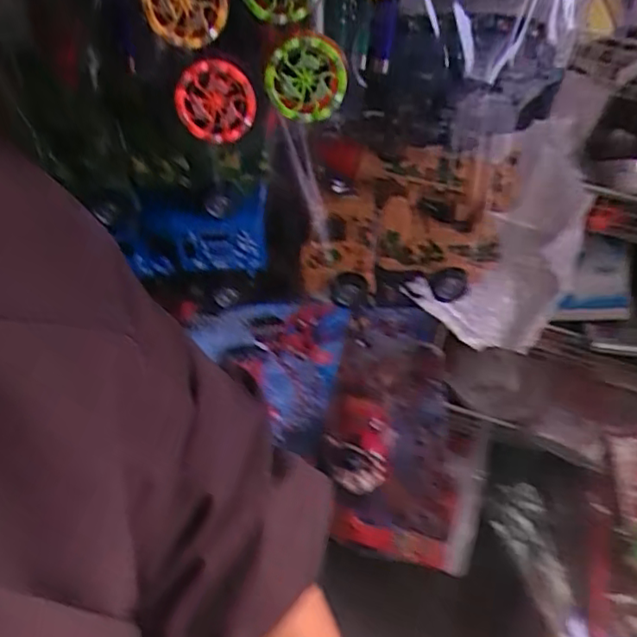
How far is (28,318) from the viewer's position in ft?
0.62

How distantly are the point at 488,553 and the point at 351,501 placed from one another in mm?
167

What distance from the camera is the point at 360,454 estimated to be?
583 millimetres

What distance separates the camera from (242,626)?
0.33 m

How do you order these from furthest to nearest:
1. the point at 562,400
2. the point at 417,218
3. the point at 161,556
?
the point at 562,400 > the point at 417,218 > the point at 161,556

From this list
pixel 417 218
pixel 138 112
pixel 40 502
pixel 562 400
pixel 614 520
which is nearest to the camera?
pixel 40 502

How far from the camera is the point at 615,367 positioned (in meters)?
0.66

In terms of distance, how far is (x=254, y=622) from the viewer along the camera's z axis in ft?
1.09

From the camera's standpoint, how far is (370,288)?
1.526 feet

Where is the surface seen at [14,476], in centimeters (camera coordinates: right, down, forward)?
(-9.0, 4.7, 18.7)

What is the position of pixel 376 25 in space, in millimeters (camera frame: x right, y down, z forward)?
(29, -148, 318)

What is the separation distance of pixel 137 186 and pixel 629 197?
39.7cm

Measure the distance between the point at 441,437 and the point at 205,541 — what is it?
0.30 meters

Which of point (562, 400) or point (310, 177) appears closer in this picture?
point (310, 177)

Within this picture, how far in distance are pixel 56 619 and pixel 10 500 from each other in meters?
0.04

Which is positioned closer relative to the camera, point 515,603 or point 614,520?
point 614,520

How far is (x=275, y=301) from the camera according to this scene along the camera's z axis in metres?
0.50

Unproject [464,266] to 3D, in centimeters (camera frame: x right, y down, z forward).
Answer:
(10.5, -3.8, 45.3)

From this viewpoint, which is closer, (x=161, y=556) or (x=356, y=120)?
(x=161, y=556)

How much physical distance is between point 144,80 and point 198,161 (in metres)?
0.06

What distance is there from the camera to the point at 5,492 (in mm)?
185

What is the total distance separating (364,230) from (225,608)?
249 millimetres

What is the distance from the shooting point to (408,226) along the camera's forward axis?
441 mm
